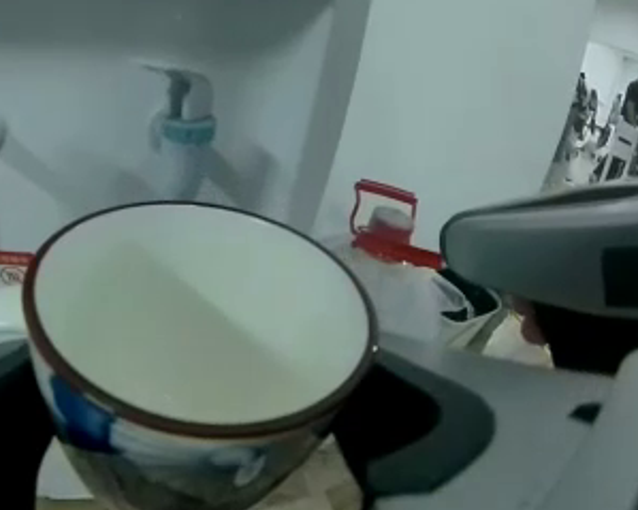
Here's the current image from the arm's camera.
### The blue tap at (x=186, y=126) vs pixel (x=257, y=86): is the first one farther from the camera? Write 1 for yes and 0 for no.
0

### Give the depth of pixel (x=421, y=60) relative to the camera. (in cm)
52.3 centimetres.

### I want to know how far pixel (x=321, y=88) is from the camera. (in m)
0.156 metres.

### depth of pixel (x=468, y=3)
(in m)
0.511 metres.

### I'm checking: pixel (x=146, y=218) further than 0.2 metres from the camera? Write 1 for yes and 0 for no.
0

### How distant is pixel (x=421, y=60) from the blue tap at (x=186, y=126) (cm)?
55.3 centimetres.

